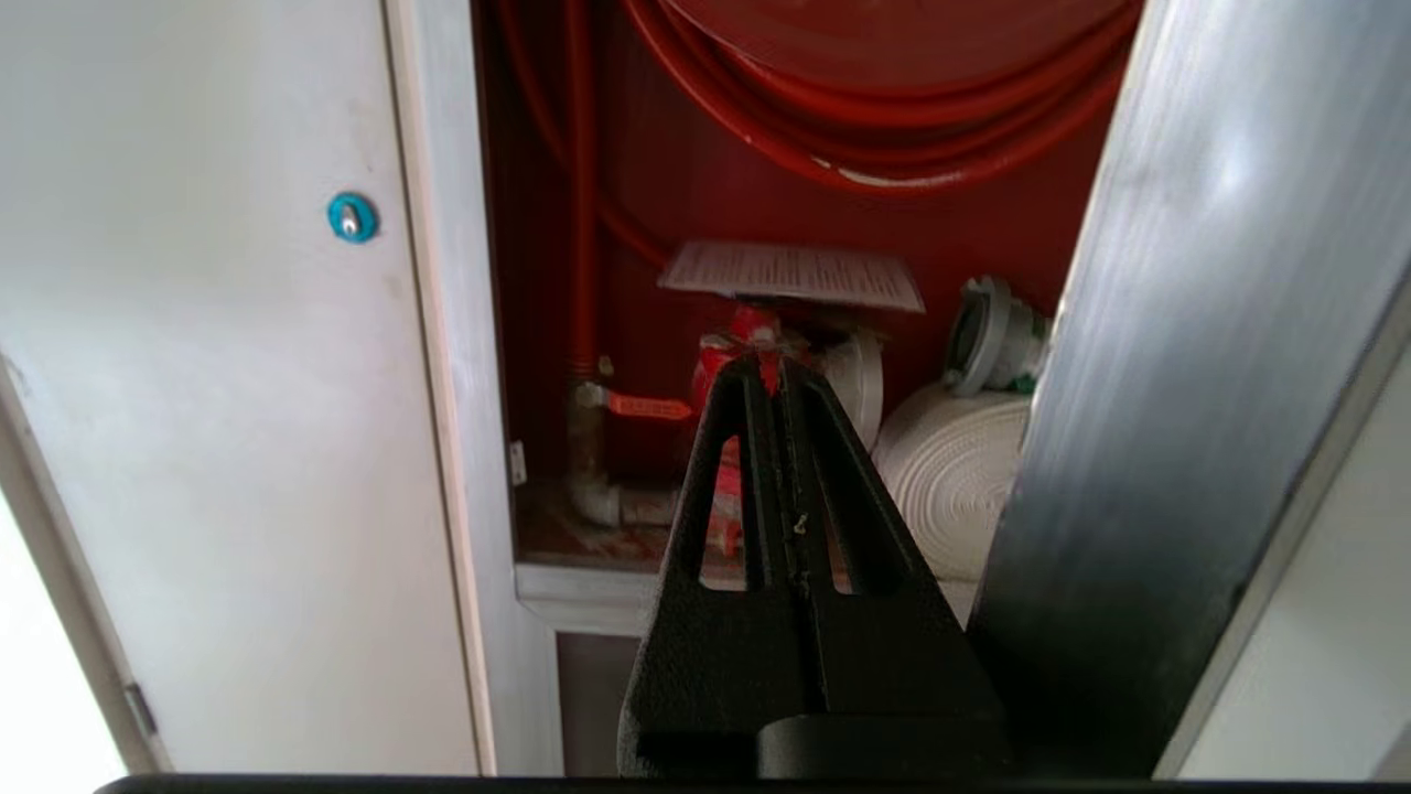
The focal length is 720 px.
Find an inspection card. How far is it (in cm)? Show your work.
Pixel: (792, 274)
Edges: (670, 263), (916, 284)
Apparent span = √((916 − 670)² + (284 − 263)²) = 247 px
Real span ≈ 19.7 cm
Distance from the camera = focal length × real span / apparent span = 720 × 19.7 / 247 = 57.4 cm
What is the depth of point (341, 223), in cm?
72.4
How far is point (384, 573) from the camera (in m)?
0.95
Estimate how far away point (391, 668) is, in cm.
102.8
